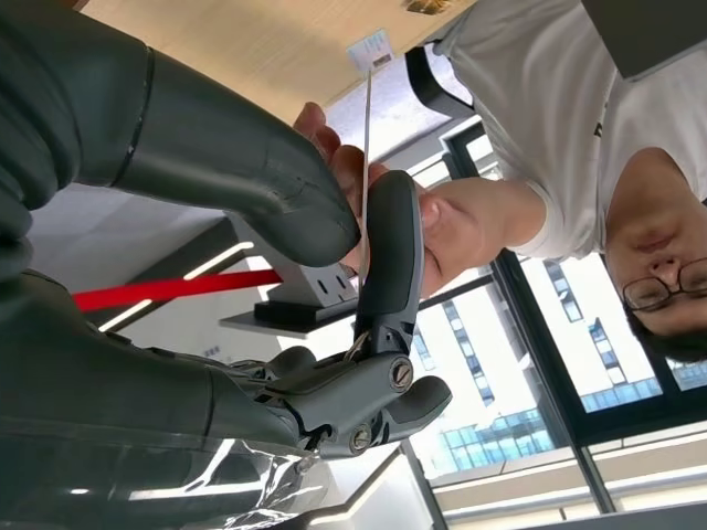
farther object (the spot at (587, 289) | the spot at (212, 66))	the spot at (587, 289)
viewer distance to the spot at (402, 160)	3.8 meters
camera range to the spot at (589, 430)	3.5 meters
the spot at (558, 343) depth value	3.6 meters
dist the spot at (587, 289) to the spot at (212, 66)	3.5 meters
measured depth of the spot at (592, 388)	3.5 meters
